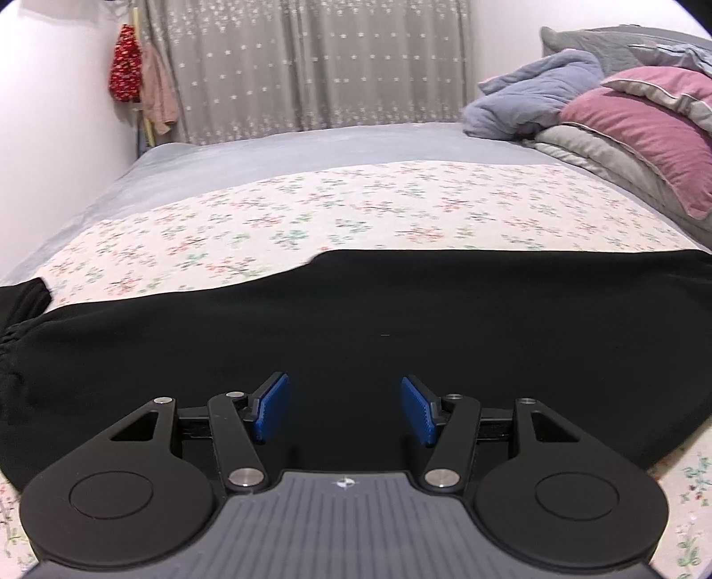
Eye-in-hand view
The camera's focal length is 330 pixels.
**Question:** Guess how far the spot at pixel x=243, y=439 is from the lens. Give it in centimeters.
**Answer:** 7.5 cm.

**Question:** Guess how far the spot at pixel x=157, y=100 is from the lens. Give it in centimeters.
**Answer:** 165.5 cm.

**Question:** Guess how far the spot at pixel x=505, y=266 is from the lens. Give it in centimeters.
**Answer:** 29.0 cm.

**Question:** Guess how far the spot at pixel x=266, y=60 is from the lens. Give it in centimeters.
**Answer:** 172.7 cm.

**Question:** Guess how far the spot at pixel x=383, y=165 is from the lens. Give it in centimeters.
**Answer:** 62.7 cm.

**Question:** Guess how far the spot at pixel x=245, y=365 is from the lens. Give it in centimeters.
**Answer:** 21.8 cm.

